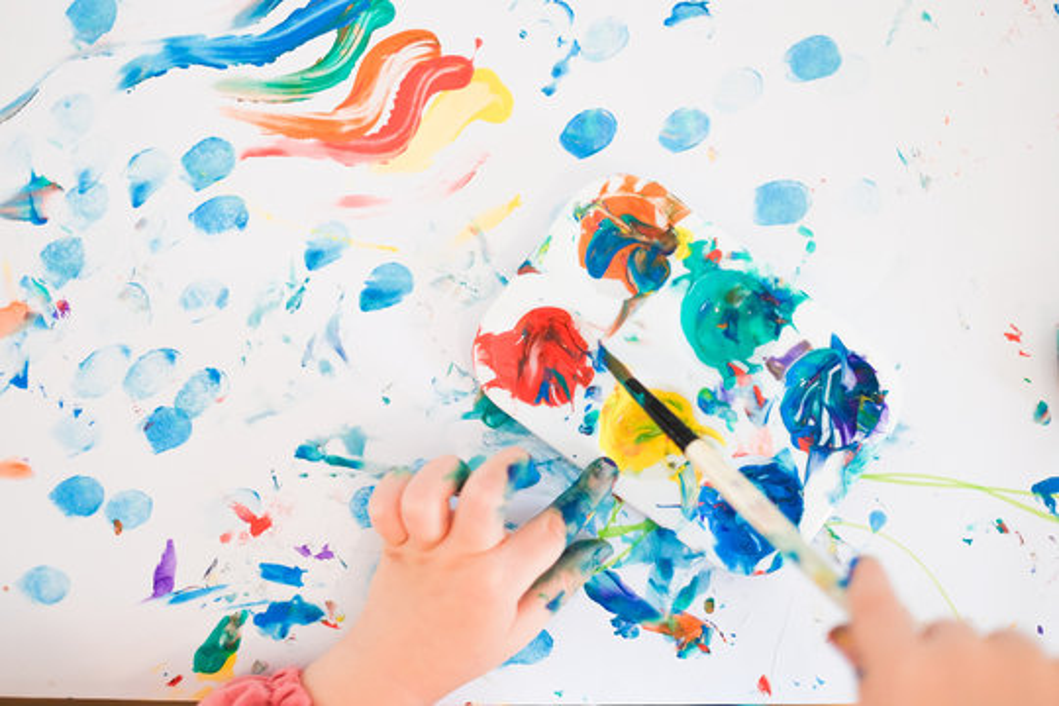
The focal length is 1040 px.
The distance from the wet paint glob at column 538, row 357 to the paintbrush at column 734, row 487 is 8.5 cm.
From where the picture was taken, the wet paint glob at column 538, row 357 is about 35.9 cm away.
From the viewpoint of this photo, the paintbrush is 31.2 cm away.
